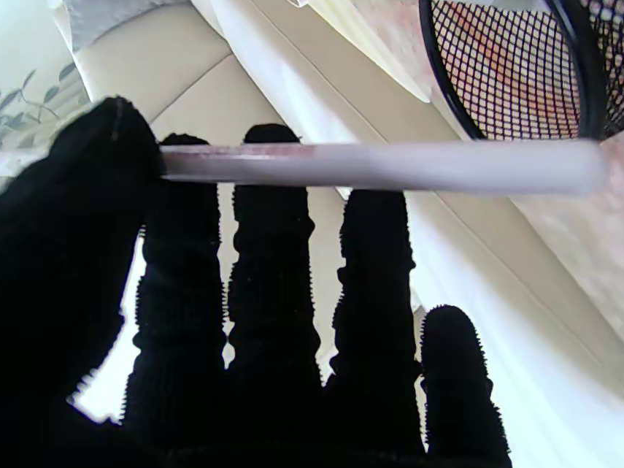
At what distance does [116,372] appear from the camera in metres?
0.41

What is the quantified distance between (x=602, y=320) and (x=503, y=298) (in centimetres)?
8.2

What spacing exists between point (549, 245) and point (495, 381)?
0.14 meters

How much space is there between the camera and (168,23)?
603mm

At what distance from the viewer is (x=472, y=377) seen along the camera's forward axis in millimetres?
131

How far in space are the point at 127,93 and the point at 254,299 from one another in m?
0.56

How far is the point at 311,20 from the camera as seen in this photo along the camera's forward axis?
1.852 feet

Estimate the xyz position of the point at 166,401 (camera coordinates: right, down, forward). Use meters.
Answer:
(-0.035, 0.040, 0.091)

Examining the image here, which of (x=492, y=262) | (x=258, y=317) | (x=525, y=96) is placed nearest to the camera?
(x=258, y=317)

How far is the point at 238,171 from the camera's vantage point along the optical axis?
0.302ft

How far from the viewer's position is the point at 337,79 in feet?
1.69

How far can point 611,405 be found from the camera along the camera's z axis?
366 mm

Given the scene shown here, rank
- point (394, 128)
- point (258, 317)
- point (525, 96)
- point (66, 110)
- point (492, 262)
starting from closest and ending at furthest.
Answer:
point (258, 317) → point (525, 96) → point (492, 262) → point (394, 128) → point (66, 110)

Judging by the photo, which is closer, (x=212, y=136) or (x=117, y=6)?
(x=212, y=136)

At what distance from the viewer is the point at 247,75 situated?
0.55 metres

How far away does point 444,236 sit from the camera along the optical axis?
0.43 metres

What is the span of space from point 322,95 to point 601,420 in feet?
1.40

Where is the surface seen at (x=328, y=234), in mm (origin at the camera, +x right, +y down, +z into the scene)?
(16, 1, 453)

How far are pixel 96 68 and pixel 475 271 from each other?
0.59 m

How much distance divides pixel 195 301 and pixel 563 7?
12.6cm

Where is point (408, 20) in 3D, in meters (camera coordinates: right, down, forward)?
(0.095, -0.218, 0.428)

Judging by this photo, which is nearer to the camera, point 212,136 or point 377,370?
point 377,370

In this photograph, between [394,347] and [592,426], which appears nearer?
[394,347]
